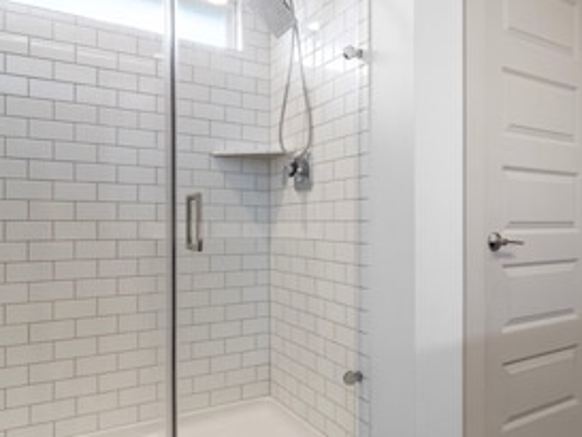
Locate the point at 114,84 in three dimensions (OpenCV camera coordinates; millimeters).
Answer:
(-739, -595, 2256)

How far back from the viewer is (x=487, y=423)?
1.66 meters

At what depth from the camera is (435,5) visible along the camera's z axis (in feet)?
5.02

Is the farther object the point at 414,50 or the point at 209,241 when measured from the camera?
the point at 209,241

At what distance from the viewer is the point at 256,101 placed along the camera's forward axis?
2.38 meters

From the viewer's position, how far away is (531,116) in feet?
5.73

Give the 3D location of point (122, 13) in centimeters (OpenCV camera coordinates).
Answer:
(-71, -92, 227)

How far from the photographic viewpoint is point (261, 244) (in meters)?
2.38

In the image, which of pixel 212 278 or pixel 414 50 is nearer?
pixel 414 50

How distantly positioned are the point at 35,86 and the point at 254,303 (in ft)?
4.33

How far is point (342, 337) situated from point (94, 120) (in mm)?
1415

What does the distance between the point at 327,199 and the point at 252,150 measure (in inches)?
20.5

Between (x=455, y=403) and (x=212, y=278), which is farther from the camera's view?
(x=212, y=278)

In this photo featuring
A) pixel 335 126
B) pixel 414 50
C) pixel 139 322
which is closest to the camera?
pixel 414 50

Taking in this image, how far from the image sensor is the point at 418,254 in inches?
59.4

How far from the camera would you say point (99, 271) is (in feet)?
7.48

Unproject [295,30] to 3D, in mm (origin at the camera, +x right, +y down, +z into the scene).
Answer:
(50, -863, 2210)

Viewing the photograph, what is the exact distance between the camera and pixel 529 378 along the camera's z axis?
1750 mm

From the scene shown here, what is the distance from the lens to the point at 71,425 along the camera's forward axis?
225 centimetres

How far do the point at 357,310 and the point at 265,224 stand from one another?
28.9 inches

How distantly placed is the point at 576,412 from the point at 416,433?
0.89m

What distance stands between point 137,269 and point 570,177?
1.95 m

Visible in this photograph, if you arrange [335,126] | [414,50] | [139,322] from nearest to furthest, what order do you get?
[414,50], [335,126], [139,322]
